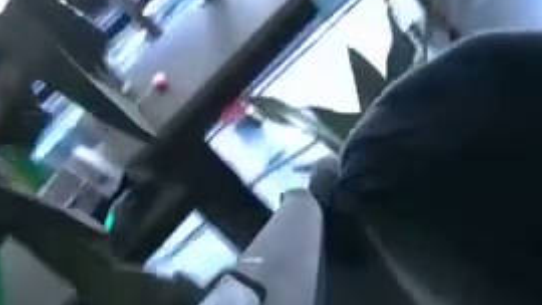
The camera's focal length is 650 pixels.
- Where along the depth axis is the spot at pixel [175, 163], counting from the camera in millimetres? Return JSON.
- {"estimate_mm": 1025}
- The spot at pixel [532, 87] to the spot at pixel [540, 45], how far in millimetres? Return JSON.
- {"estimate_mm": 8}
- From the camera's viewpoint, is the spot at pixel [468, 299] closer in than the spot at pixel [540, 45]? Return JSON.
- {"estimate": true}
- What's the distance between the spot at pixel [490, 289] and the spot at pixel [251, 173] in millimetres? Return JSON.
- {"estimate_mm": 1013}
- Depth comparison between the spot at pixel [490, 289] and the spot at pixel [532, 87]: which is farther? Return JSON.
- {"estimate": "spot at pixel [532, 87]"}
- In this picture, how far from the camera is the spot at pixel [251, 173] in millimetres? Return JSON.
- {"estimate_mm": 1083}
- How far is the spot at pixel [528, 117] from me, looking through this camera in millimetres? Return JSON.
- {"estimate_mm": 122}
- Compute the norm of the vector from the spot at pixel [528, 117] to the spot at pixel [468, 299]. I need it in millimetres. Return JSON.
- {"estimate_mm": 64}
